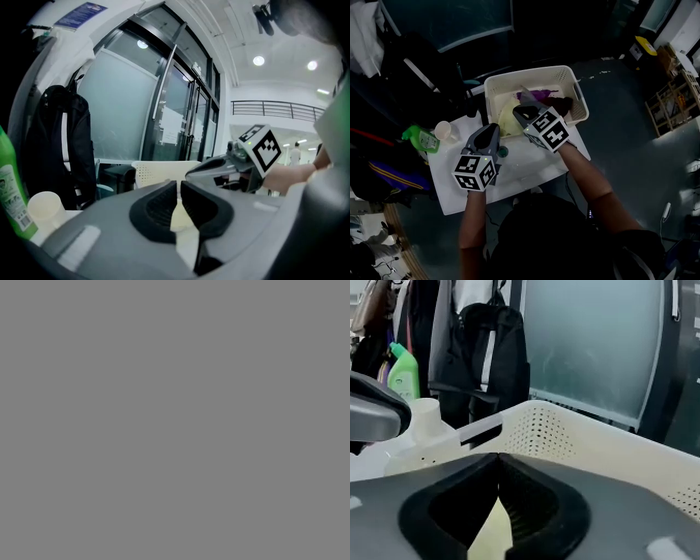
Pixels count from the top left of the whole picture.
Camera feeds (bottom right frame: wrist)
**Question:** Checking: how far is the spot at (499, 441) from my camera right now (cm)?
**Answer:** Around 24.8 centimeters.

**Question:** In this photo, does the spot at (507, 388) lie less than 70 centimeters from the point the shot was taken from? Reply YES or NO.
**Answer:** YES.

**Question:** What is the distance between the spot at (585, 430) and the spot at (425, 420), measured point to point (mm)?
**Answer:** I'd say 325 millimeters.

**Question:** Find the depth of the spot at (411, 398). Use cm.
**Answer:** It's 36.1 centimeters away.

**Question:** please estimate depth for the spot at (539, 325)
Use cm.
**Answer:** I'd say 92.5 centimeters.

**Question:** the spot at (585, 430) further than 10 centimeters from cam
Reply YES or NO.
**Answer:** YES.

